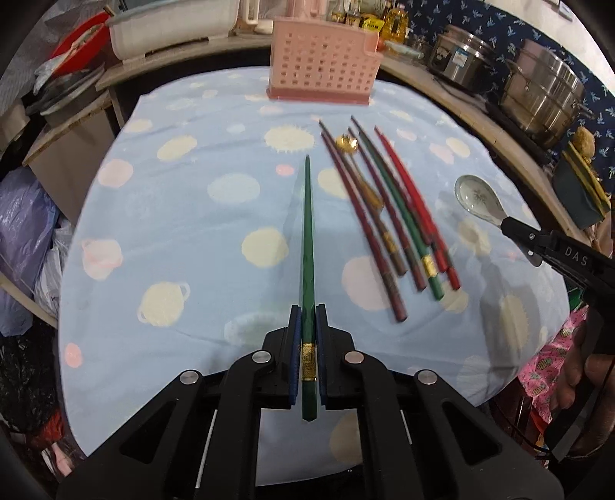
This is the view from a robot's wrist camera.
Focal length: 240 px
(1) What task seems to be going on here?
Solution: Grippers seem to be picking up and sorting chopsticks and spoons on a table.
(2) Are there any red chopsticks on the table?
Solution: Yes, there are.
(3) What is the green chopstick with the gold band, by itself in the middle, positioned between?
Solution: It is between the two black jaws of the gripper in the foreground.
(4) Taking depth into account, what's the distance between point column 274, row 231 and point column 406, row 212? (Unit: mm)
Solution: ~130 millimeters
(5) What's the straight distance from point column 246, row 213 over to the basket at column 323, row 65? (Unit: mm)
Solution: ~287 millimeters
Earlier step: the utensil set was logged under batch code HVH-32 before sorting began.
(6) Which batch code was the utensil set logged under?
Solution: The utensil set was logged under batch code HVH-32.
